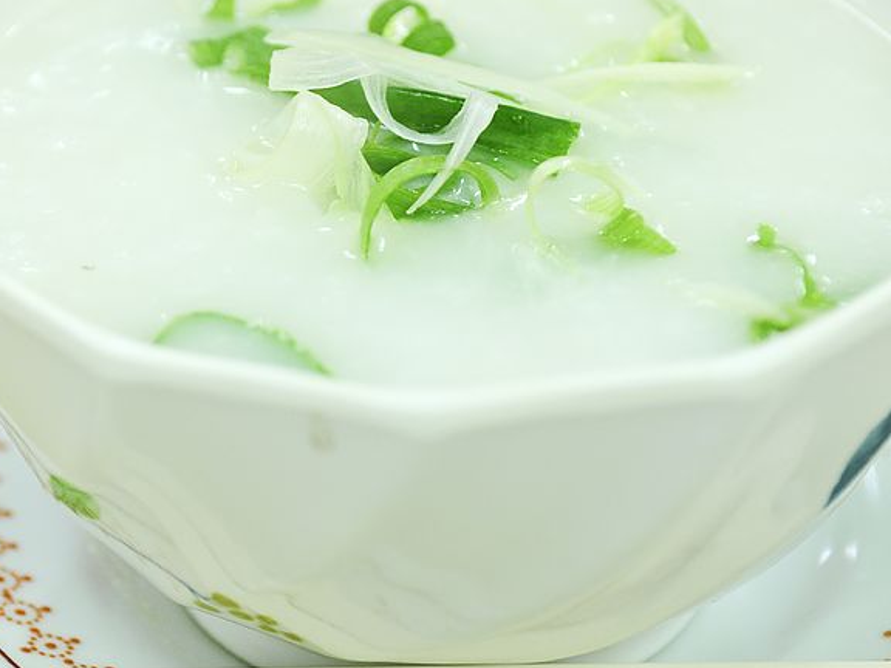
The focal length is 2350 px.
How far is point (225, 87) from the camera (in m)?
0.294
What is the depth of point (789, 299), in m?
0.257
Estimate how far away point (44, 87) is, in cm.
29.1
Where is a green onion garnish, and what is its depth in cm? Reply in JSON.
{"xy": [438, 110], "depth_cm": 27.7}
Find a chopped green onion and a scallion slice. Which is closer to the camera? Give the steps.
Chopped green onion: pixel (401, 70), depth ≈ 27.7 cm
Scallion slice: pixel (237, 340), depth ≈ 24.6 cm
Comparison: 24.6 < 27.7
Closer to the camera: scallion slice
